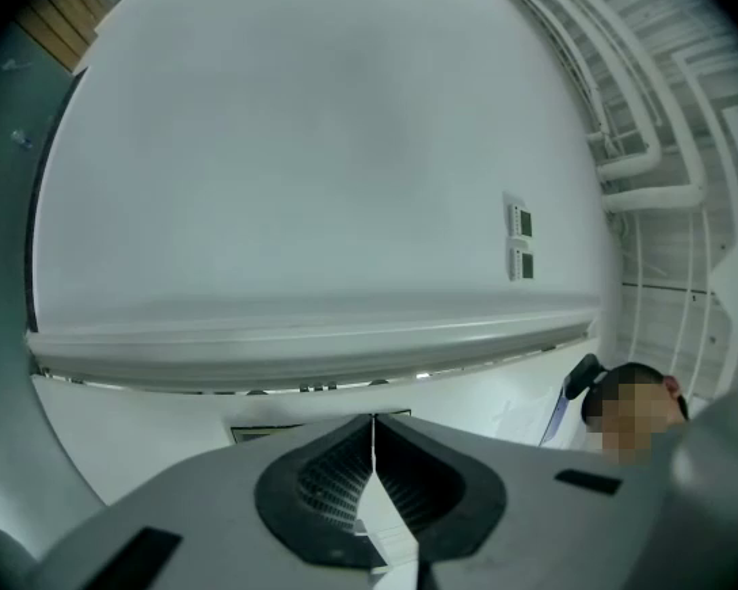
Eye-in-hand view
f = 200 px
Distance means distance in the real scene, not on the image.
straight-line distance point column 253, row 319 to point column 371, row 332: 20.0 centimeters
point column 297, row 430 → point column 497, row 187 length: 60.6 centimeters
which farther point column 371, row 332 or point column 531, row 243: point column 531, row 243
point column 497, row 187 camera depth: 43.9 centimeters
